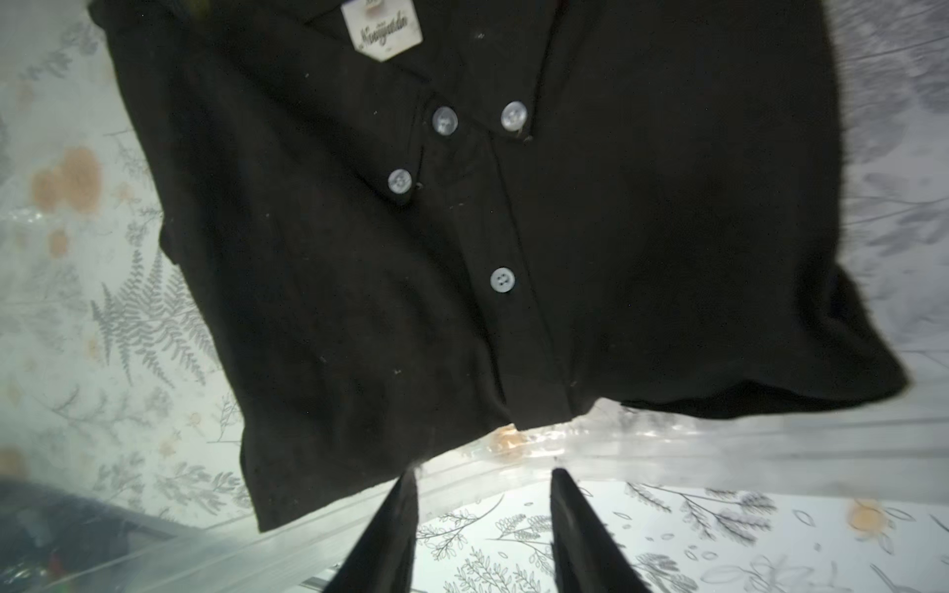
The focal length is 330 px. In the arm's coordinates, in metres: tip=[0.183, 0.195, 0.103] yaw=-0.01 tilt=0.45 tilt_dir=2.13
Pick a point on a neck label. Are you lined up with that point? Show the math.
Neck label: pixel (381, 28)
Spot straight below the gripper: (513, 404)
Error right in the image ~ -0.061 m
Error up in the image ~ 0.157 m
Image right, in the arm's axes = (cos(yaw), sin(yaw)) = (cos(-0.01), sin(-0.01)) = (1.000, -0.010)
Image up, in the arm's axes = (-sin(yaw), cos(yaw)) = (0.010, 1.000)
Move = error right * image right + error up * image up = -0.061 * (1.000, -0.010) + 0.157 * (0.010, 1.000) = (-0.059, 0.158) m
New position = tip + move = (0.183, 0.195) + (-0.059, 0.158) = (0.124, 0.353) m
Distance to move = sqrt((-0.059)**2 + 0.158**2) = 0.169 m
Lined up (within 0.02 m)? 0.169 >= 0.02, so no
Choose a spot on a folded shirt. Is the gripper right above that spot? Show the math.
Folded shirt: pixel (564, 231)
Spot straight below the gripper: (513, 404)
Error right in the image ~ 0.020 m
Error up in the image ~ 0.073 m
Image right, in the arm's axes = (cos(yaw), sin(yaw)) = (cos(-0.01), sin(-0.01)) = (1.000, -0.010)
Image up, in the arm's axes = (-sin(yaw), cos(yaw)) = (0.010, 1.000)
Move = error right * image right + error up * image up = 0.020 * (1.000, -0.010) + 0.073 * (0.010, 1.000) = (0.021, 0.073) m
New position = tip + move = (0.183, 0.195) + (0.021, 0.073) = (0.204, 0.268) m
Distance to move = sqrt(0.021**2 + 0.073**2) = 0.076 m
Lined up (within 0.02 m)? 0.076 >= 0.02, so no
